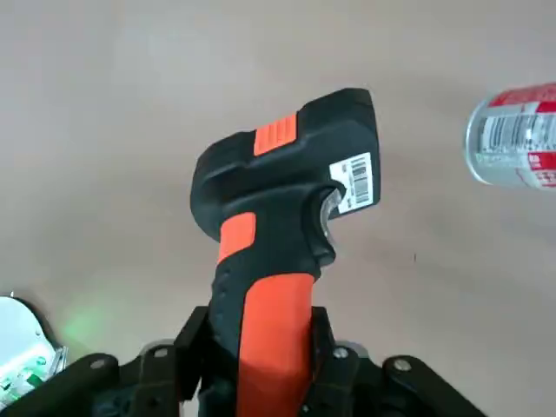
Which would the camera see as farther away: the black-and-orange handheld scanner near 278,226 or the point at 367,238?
The point at 367,238.
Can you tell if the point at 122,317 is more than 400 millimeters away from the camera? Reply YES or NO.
YES.
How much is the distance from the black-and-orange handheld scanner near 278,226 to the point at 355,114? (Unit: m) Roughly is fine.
0.06 meters.
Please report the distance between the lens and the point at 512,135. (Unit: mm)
179 millimeters.
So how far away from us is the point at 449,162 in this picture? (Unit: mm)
393 millimeters.
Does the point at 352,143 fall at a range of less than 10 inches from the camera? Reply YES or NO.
YES.
